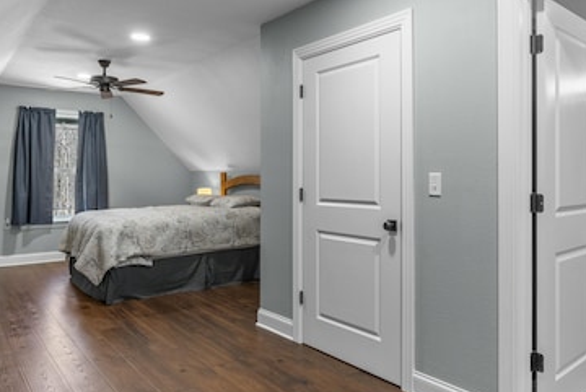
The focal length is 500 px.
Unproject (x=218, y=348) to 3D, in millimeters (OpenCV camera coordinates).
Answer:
(-505, 1043, 3466)

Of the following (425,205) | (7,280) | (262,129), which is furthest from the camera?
(7,280)

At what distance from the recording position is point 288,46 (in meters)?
3.55

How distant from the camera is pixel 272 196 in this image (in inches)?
149

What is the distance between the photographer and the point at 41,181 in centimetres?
677

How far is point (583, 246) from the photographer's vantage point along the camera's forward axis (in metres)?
2.54

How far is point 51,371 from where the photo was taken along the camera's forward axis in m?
3.10

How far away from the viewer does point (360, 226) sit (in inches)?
119

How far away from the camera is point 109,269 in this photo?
15.3ft

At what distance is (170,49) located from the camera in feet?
15.6

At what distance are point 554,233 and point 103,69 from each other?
4.72m

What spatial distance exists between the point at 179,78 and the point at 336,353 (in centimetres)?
392

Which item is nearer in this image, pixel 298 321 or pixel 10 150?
pixel 298 321

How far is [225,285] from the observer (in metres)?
5.45

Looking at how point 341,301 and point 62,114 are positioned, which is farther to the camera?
point 62,114

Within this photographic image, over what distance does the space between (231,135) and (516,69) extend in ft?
14.9

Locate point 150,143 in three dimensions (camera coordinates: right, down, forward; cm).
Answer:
(-224, -83, 785)

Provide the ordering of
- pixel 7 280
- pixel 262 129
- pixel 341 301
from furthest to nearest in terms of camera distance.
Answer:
pixel 7 280 > pixel 262 129 > pixel 341 301

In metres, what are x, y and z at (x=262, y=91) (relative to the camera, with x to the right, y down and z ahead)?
(-0.23, -0.81, 3.83)

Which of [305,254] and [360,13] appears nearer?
[360,13]

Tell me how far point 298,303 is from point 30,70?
167 inches

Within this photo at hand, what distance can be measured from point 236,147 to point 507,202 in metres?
4.70

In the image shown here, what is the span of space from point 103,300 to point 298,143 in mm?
2623
